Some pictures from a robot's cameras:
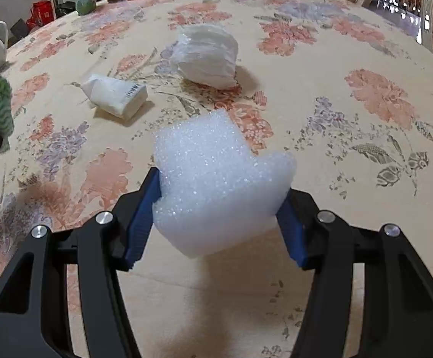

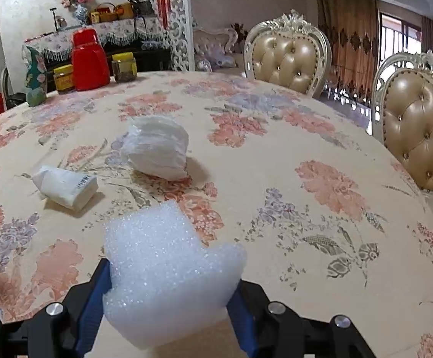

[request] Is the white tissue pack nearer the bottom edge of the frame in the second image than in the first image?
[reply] yes
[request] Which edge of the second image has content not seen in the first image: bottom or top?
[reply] top
